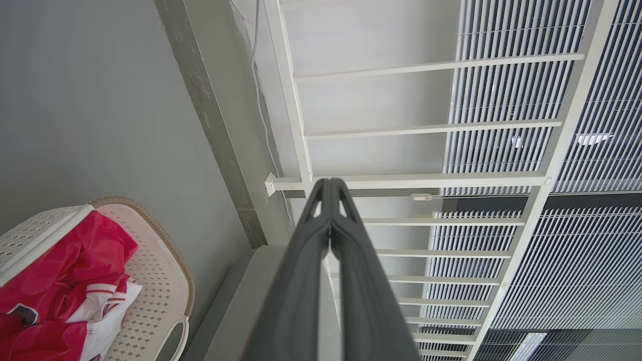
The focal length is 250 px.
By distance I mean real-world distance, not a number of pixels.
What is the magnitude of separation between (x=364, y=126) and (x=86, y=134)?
89.0 centimetres

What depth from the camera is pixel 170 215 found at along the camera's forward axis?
583 mm

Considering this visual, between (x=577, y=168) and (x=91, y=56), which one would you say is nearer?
(x=91, y=56)

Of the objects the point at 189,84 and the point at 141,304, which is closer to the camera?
the point at 141,304

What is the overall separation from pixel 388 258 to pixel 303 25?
1.131 metres

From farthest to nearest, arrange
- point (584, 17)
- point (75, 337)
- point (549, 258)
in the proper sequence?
1. point (549, 258)
2. point (584, 17)
3. point (75, 337)

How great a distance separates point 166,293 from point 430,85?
3.360ft

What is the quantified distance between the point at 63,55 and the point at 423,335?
1.791 m

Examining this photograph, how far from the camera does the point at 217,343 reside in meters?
0.553

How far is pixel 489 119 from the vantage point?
2.519 feet

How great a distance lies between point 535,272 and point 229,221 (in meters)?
1.421

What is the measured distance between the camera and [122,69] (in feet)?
1.552

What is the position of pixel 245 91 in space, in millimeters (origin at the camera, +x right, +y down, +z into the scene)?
(-256, -274, 826)

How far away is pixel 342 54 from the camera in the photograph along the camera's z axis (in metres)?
0.909

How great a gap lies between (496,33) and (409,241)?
3.127 ft

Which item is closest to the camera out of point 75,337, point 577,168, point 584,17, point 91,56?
point 75,337

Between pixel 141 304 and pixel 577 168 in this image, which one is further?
pixel 577 168

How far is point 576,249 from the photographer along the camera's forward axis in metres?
1.044

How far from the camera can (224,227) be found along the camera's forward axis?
79.9 centimetres

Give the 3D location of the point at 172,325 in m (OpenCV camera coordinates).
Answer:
(-0.266, 0.276, 0.425)

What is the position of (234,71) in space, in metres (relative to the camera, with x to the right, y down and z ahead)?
(-0.270, -0.317, 0.764)

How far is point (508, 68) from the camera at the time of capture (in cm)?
69.4

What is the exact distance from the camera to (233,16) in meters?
0.774
